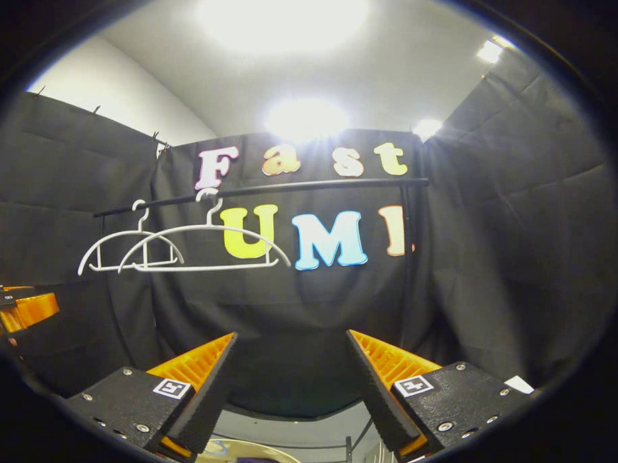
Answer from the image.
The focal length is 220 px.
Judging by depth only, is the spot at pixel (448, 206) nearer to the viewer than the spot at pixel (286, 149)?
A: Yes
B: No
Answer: A
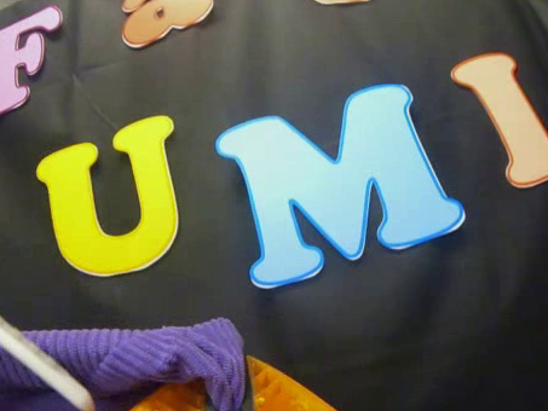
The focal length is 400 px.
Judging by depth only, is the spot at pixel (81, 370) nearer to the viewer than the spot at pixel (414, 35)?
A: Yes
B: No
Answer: A
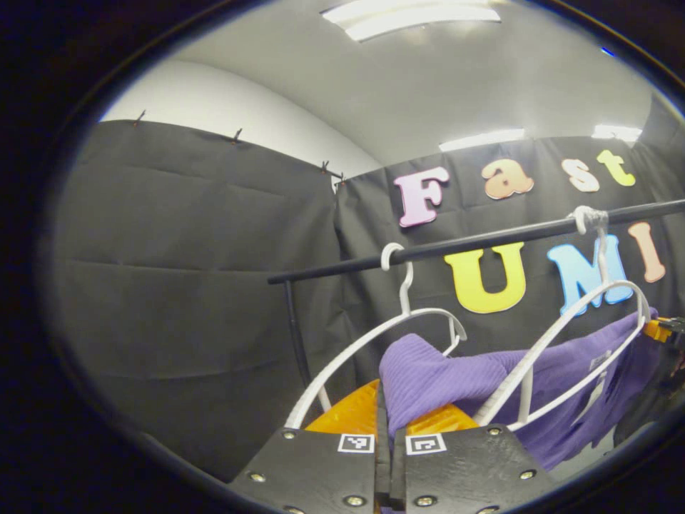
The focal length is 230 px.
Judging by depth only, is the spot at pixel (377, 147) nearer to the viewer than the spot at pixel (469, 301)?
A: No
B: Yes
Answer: A
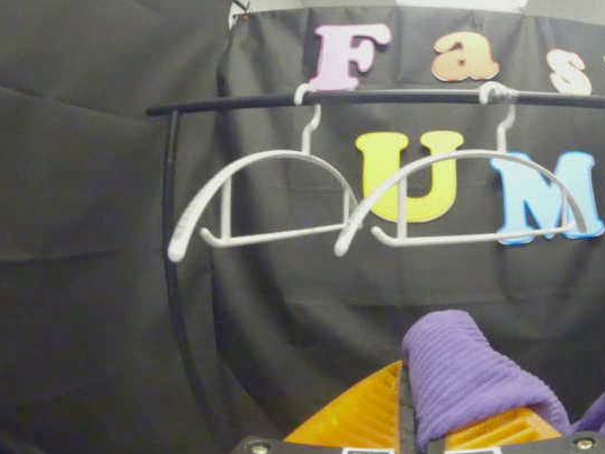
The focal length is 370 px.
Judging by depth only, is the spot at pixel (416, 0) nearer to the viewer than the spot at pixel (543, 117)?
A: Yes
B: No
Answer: B
